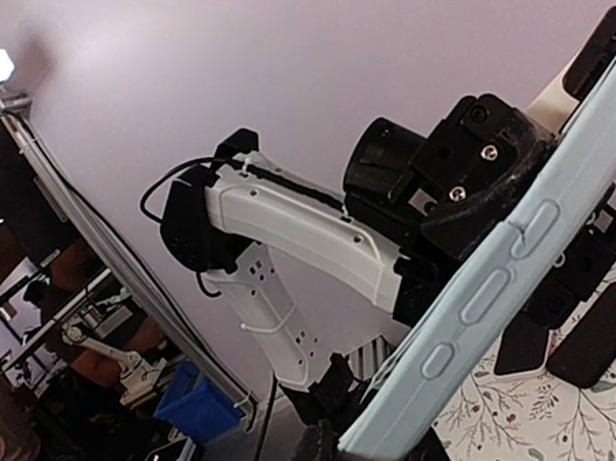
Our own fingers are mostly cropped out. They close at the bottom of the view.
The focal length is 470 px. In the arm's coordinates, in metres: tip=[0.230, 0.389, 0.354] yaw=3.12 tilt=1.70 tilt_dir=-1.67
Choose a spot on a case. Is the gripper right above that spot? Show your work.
Case: pixel (540, 223)
Spot straight below the gripper: below the image
Error right in the image ≈ 0.053 m
Error up in the image ≈ -0.001 m
Image right, in the arm's axes = (cos(yaw), sin(yaw)) = (cos(3.12), sin(3.12)) = (-1.000, 0.022)
Image up, in the arm's axes = (-sin(yaw), cos(yaw)) = (-0.022, -1.000)
Move = error right · image right + error up · image up = 0.053 · (-1.000, 0.022) + (-0.001) · (-0.022, -1.000) = (-0.053, 0.002) m
New position = tip + move = (0.230, 0.389) + (-0.053, 0.002) = (0.177, 0.391) m
Length of the move = √((-0.053)² + 0.002²) = 0.053 m
Lined up (within 0.02 m)? 0.053 ≥ 0.02, so no
